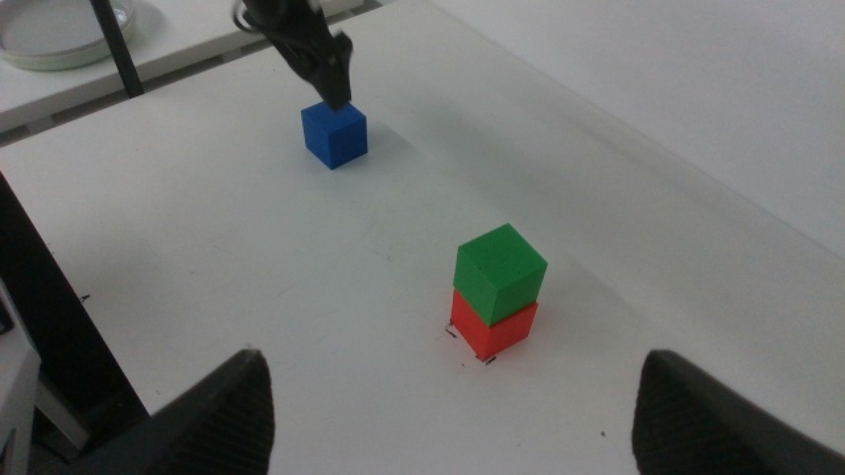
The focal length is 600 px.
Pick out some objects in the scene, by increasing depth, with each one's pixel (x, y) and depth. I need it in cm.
1. green cube: [498, 272], 44.0 cm
2. red cube: [485, 341], 48.6 cm

